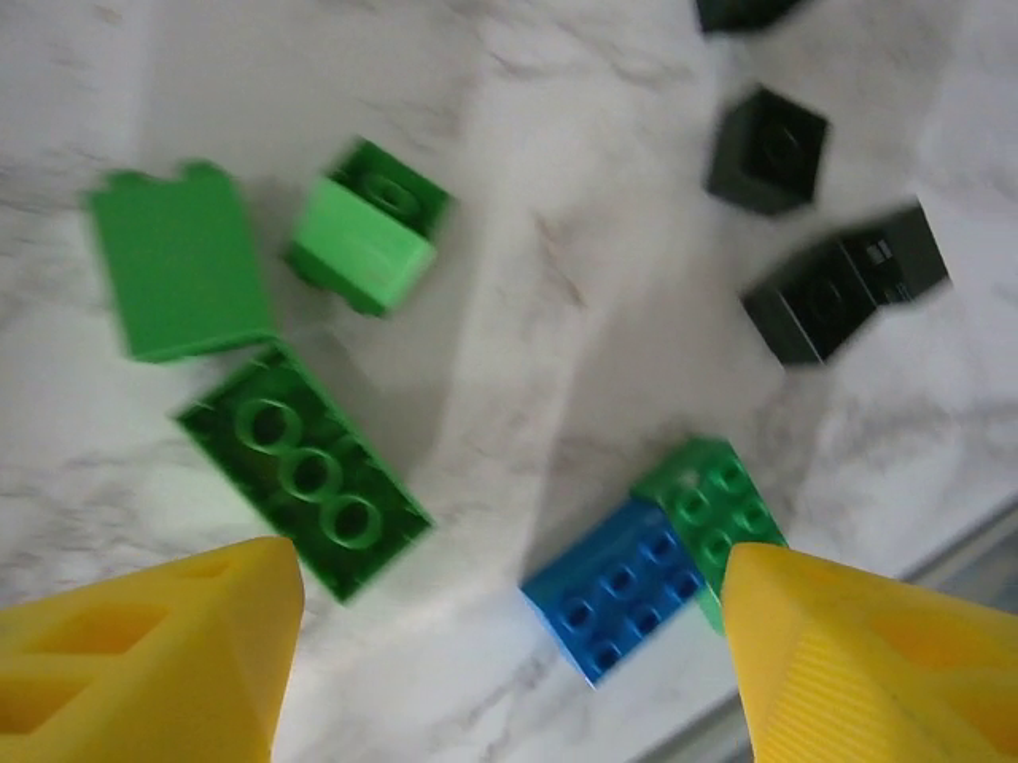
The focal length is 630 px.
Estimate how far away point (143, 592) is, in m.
0.074
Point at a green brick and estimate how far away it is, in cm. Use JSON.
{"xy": [175, 242], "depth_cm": 13.8}
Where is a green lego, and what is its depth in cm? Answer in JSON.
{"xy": [361, 247], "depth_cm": 15.8}
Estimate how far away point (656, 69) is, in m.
0.211
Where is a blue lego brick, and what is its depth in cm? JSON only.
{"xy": [610, 592], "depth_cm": 18.0}
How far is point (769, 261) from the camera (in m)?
0.225
